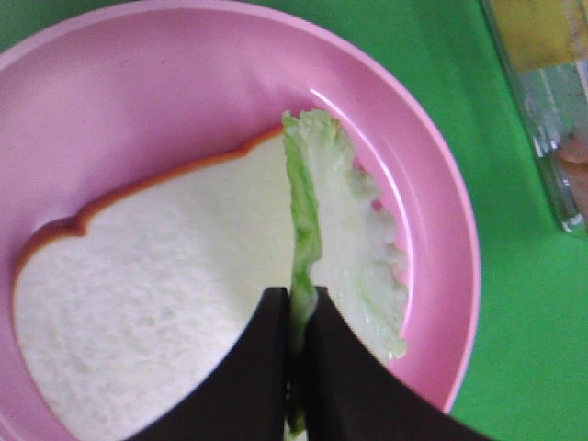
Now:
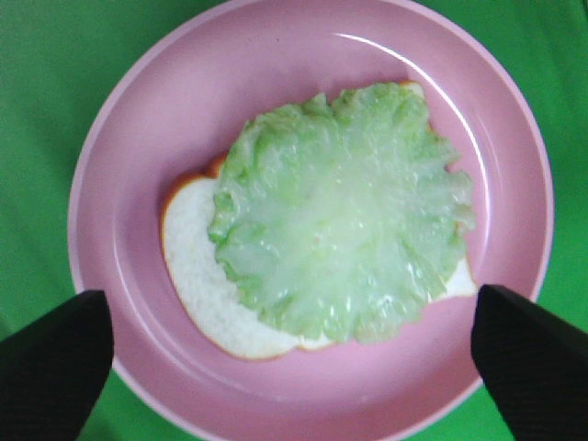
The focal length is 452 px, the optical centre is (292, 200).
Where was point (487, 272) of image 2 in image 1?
[413, 322]
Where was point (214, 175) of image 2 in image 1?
[82, 232]
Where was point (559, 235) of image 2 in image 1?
[480, 274]
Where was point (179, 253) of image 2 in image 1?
[38, 335]
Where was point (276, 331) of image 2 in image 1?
hidden
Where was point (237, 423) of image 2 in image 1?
out of view
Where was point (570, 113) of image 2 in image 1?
[485, 148]
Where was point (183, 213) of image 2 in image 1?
[42, 284]
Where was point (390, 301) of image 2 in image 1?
hidden
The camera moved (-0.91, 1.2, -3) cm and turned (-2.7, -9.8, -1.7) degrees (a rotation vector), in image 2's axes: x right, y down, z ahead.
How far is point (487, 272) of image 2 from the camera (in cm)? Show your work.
Same point in image 1: (413, 322)
Lens distortion: small
With the camera's turn undone = (413, 322) rotated by (2.7, 9.8, 1.7) degrees = (495, 311)
Disparity in y = 311 − 272 = 39 px
Pixels from centre = 311 − 200 = 111 px
Depth = (focal length × move down − pixels from centre × move ahead) ÷ disparity = (452 × 1.2 − 111 × (-3)) ÷ 39 = (542.4 − (-333)) ÷ 39 = 875.4 ÷ 39 = 22.4 cm
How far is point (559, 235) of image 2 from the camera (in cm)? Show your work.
Same point in image 1: (480, 274)
Lens distortion: small
With the camera's turn undone = (480, 274) rotated by (2.7, 9.8, 1.7) degrees = (575, 265)
Disparity in y = 265 − 235 = 30 px
Pixels from centre = 265 − 200 = 65 px
Depth = (focal length × move down − pixels from centre × move ahead) ÷ disparity = (452 × 1.2 − 65 × (-3)) ÷ 30 = (542.4 − (-195)) ÷ 30 = 737.4 ÷ 30 = 24.6 cm
